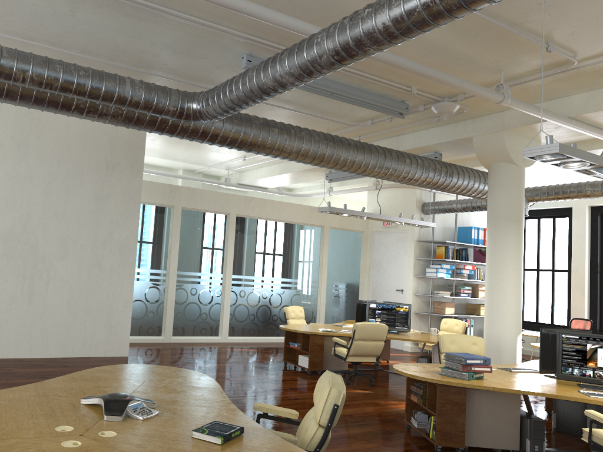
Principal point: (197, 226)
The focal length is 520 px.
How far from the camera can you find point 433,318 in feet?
43.9

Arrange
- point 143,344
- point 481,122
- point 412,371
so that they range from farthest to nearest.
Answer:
point 143,344
point 481,122
point 412,371

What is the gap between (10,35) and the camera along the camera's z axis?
6.59 metres

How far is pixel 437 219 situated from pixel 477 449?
9.14 metres

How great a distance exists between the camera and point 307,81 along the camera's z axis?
15.1 feet

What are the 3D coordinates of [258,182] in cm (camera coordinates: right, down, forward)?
(168, -119, 1435)

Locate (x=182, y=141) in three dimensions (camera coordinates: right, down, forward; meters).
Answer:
(-0.33, -1.87, 11.53)

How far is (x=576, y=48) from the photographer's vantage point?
5.86 metres

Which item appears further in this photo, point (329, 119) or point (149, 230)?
point (149, 230)

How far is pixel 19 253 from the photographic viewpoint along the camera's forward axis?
8621 millimetres

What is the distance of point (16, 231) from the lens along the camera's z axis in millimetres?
8609

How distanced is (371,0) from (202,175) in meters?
10.4

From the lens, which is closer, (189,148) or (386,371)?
(386,371)

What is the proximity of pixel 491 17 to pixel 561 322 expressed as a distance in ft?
56.2

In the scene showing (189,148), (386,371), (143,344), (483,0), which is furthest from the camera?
(189,148)

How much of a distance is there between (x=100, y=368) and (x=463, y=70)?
5.75 metres

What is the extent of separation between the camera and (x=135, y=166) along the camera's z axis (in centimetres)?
965

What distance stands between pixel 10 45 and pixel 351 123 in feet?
18.9

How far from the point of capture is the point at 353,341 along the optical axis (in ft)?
27.1

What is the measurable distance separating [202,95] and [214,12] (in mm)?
875

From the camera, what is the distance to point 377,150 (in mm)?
8086

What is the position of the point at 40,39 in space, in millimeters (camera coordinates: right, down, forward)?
(-1991, -2383, 6655)
